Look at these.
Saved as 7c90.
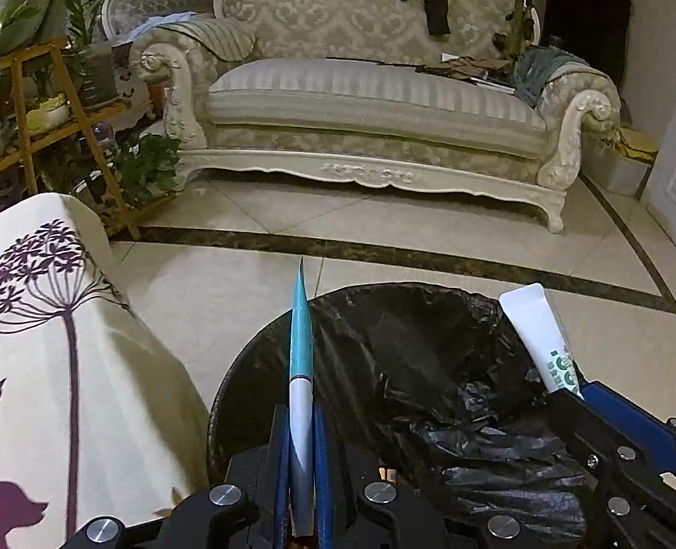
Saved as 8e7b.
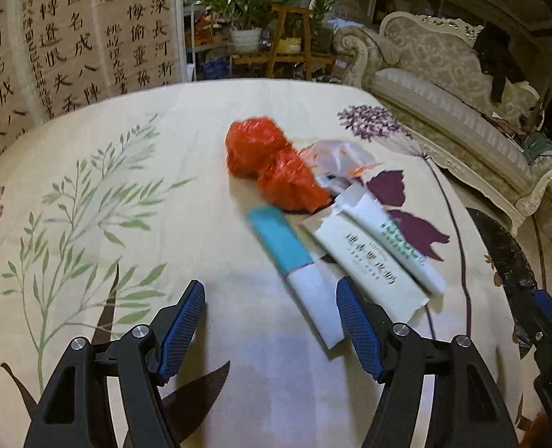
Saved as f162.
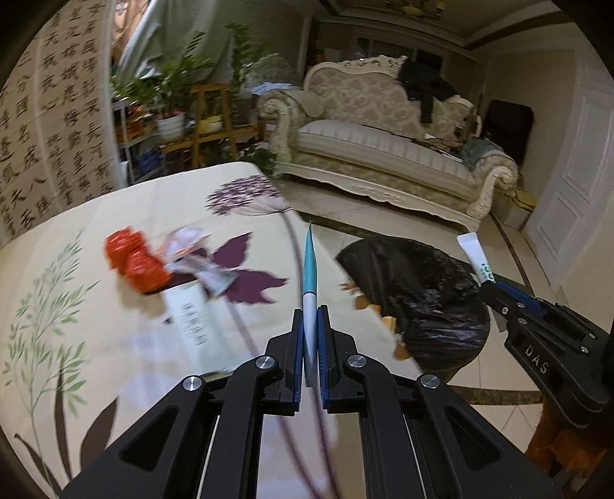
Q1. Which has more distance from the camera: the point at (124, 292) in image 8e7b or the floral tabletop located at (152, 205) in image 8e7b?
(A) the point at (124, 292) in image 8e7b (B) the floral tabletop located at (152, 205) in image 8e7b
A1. B

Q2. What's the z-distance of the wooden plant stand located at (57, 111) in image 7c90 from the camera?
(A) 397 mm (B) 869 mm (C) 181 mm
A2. B

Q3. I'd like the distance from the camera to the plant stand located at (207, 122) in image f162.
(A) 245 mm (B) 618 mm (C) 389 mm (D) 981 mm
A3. D

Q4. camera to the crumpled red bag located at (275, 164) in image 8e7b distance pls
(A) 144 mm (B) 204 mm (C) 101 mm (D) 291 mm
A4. A

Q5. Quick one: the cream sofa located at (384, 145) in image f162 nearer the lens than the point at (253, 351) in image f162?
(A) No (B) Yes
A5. A

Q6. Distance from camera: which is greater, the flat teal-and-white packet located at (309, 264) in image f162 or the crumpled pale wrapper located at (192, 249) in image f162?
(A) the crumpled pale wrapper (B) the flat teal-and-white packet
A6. A

